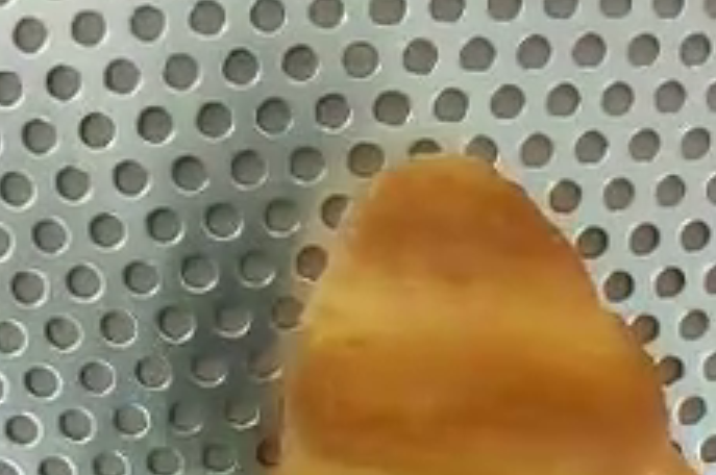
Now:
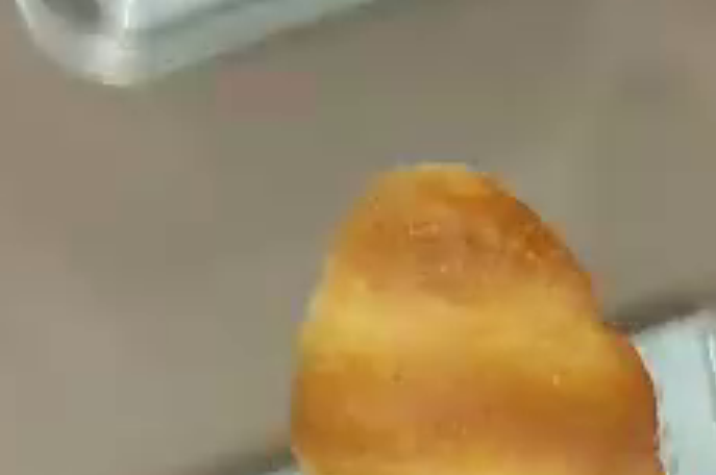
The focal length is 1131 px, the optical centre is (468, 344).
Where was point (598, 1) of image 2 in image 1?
out of view
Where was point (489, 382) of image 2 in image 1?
moved
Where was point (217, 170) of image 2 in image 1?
out of view
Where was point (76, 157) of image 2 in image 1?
out of view
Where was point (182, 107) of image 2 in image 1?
out of view
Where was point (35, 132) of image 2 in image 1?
out of view
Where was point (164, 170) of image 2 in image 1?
out of view
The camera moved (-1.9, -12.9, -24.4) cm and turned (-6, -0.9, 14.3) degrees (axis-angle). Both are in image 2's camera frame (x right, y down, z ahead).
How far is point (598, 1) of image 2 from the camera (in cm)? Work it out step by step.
In image 1: out of view, so can't triangulate
Depth by eye ≈ 34.1 cm
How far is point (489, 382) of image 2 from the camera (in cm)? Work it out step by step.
In image 1: it moved, so can't triangulate
Depth by eye ≈ 12.2 cm
